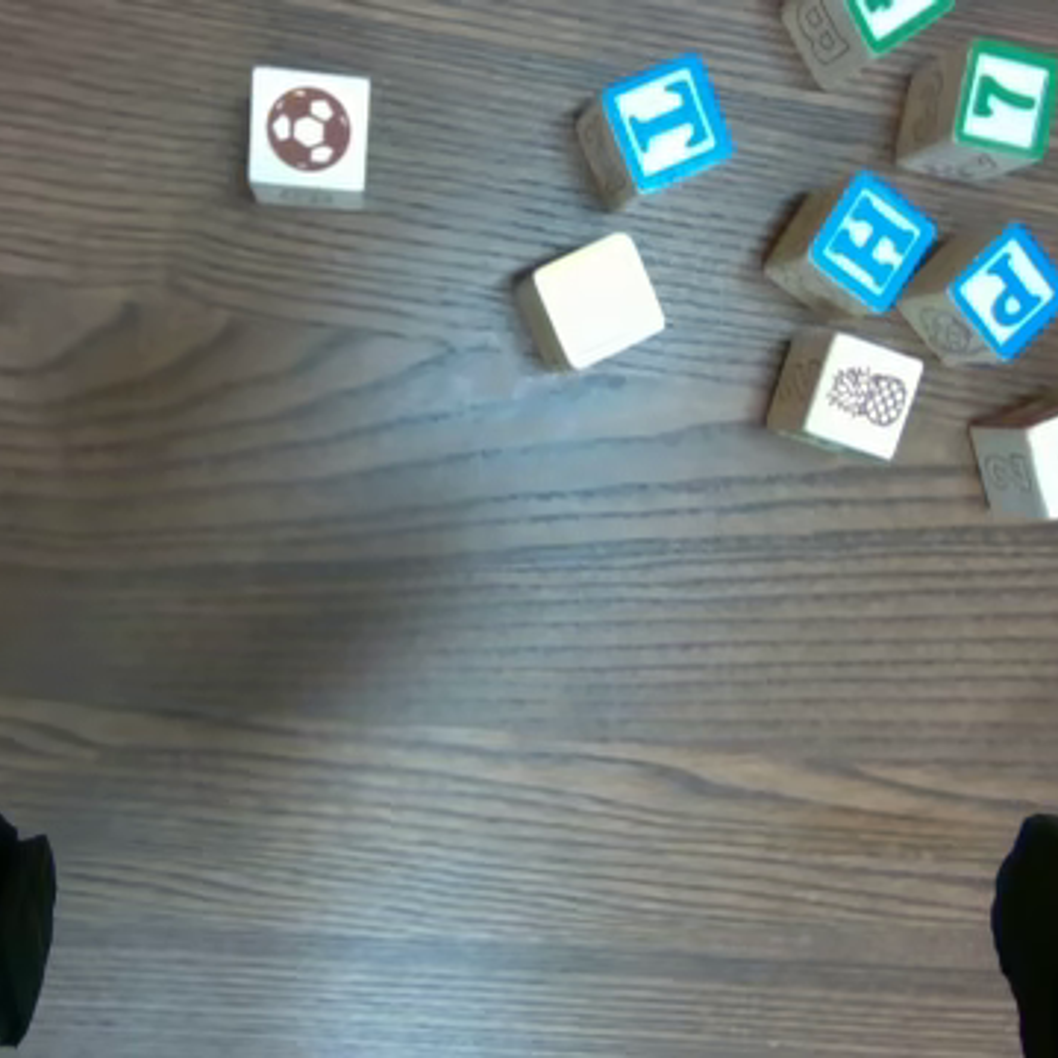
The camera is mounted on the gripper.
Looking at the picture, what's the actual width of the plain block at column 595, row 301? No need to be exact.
Probably around 4 cm.
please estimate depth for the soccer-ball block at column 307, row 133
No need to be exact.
It's 25 cm away.
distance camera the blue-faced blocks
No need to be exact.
About 27 cm from the camera.
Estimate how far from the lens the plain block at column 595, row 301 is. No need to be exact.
26 cm or so.
